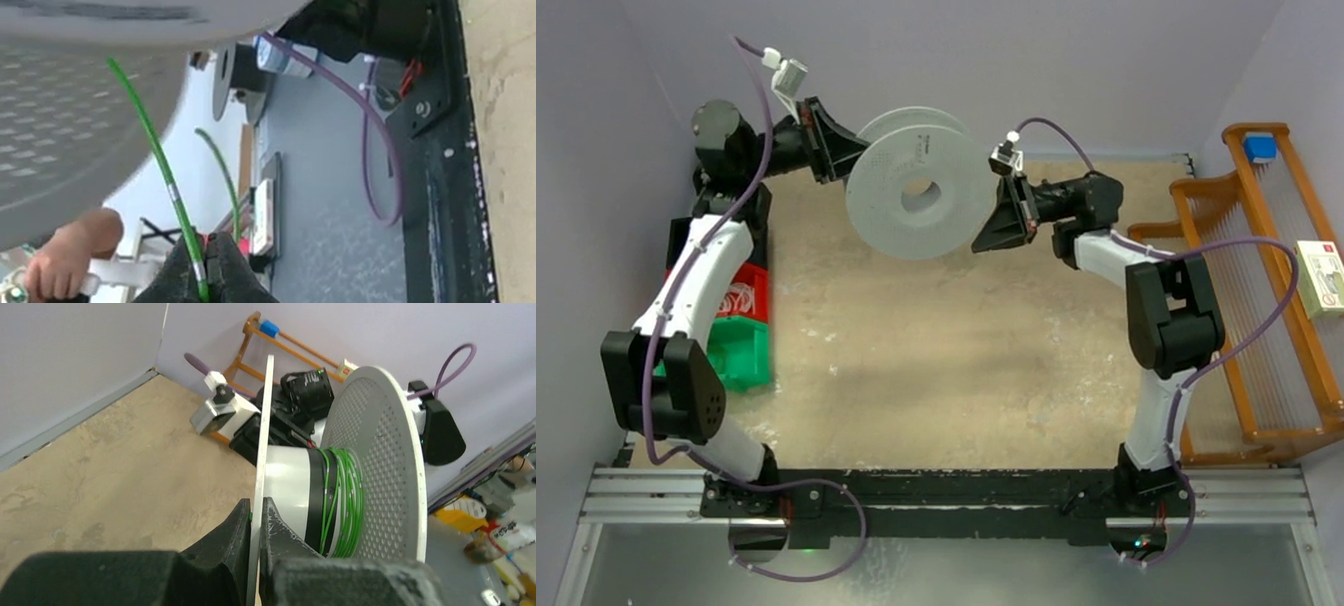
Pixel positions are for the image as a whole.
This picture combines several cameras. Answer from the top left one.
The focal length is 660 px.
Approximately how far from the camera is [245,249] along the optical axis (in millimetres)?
1038

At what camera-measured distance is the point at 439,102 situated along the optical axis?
0.584 metres

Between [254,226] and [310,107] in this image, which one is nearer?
[310,107]

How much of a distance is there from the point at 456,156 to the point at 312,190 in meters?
0.318

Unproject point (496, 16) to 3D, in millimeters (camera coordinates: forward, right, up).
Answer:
(543, 179, 106)

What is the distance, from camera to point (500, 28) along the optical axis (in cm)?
53.4

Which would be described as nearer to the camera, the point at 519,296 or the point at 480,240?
the point at 519,296

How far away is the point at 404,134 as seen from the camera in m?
0.642

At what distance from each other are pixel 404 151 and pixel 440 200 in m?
0.083

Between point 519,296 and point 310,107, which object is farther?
point 310,107

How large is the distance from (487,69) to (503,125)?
0.056 metres

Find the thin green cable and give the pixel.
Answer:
(160, 161)

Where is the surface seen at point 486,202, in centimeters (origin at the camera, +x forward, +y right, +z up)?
(51.4, 16.4, -3.9)

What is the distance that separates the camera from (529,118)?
484 millimetres

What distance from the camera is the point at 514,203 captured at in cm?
48.6

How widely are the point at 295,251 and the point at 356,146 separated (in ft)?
0.659

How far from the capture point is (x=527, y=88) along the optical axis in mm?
493

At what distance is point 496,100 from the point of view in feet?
1.721
